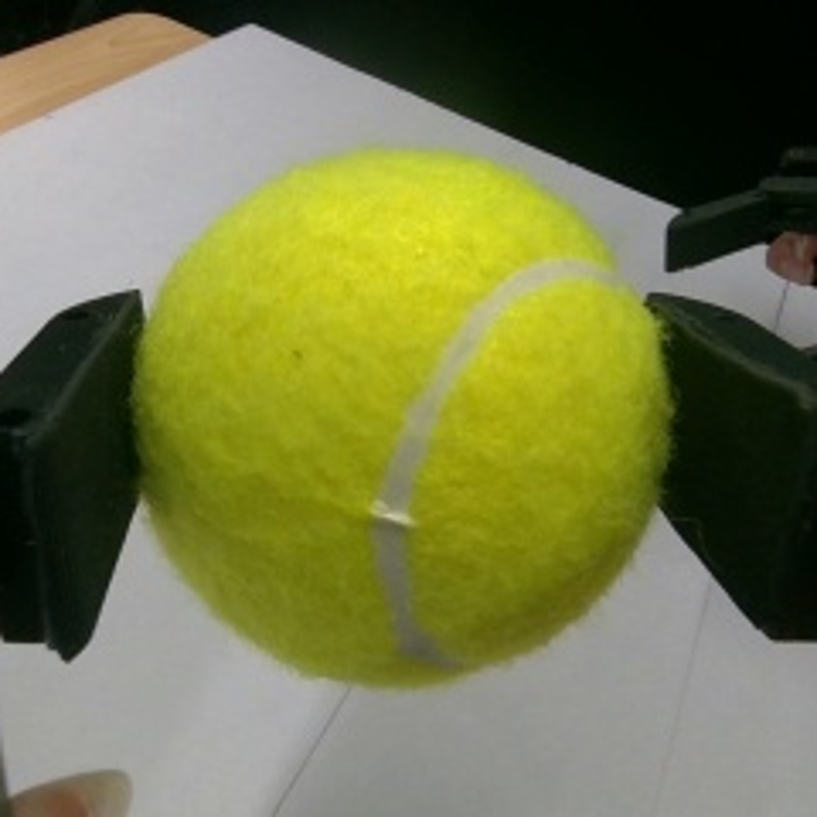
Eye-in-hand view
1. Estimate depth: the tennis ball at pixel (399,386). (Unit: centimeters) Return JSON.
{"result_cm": 7.1}
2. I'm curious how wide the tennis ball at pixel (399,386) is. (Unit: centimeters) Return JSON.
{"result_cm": 6.3}
